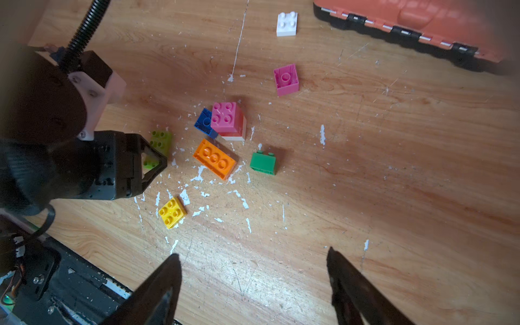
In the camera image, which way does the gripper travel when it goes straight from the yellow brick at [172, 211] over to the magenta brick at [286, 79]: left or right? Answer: right
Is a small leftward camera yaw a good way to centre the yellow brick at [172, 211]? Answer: yes
